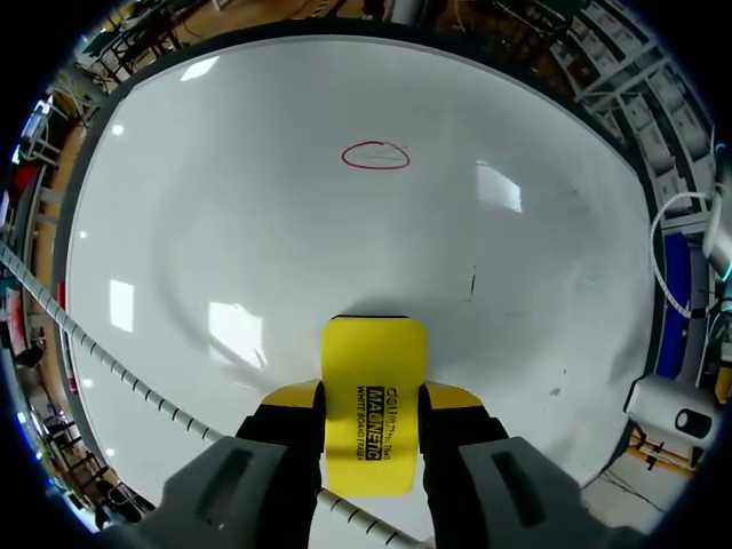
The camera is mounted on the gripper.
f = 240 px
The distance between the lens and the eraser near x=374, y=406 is ninety-seven millimetres.
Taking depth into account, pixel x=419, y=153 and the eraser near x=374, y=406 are one hundred fifty-six millimetres apart.
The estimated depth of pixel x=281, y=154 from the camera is one hundred thirty-nine millimetres.
